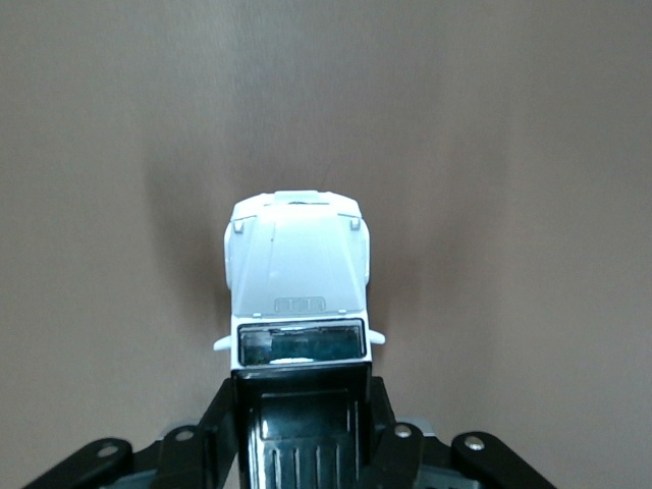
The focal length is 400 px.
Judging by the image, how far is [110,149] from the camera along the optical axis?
0.146 metres

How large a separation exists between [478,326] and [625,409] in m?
0.086

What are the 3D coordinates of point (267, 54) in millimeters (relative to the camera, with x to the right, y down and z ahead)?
(-23, -72, 145)

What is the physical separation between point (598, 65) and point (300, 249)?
0.464 ft

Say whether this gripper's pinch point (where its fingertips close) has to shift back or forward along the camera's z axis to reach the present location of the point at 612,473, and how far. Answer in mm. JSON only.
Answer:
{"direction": "forward", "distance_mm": 25}

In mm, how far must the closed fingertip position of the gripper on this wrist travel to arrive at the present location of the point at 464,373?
71

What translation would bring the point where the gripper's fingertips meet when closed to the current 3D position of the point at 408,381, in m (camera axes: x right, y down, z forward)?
(0.045, -0.004, 0.008)

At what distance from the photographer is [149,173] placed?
0.486 feet

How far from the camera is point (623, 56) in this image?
0.512 feet

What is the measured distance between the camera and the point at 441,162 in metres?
0.157

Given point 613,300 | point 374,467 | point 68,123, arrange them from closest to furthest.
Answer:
point 374,467 < point 68,123 < point 613,300

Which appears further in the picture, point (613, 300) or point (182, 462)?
point (613, 300)

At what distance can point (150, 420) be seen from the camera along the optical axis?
165 millimetres

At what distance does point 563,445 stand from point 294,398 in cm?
14.6

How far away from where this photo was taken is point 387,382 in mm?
171

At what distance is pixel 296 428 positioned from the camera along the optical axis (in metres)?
0.118

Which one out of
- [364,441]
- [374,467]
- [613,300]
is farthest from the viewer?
[613,300]

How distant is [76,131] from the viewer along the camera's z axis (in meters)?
0.144

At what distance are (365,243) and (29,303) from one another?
133mm

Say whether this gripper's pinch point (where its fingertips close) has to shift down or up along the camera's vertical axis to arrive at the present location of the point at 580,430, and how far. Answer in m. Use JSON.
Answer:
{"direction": "down", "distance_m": 0.023}

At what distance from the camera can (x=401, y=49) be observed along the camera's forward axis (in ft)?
0.487

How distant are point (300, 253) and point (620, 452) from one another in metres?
0.189

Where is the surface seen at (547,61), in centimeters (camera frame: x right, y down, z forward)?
(8.6, -7.4, 15.4)

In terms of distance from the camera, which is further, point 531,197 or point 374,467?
point 531,197

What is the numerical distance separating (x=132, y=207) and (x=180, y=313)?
4.5 centimetres

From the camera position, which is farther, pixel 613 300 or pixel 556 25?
pixel 613 300

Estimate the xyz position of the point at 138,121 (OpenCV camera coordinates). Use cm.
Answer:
(-7.1, -4.7, 14.5)
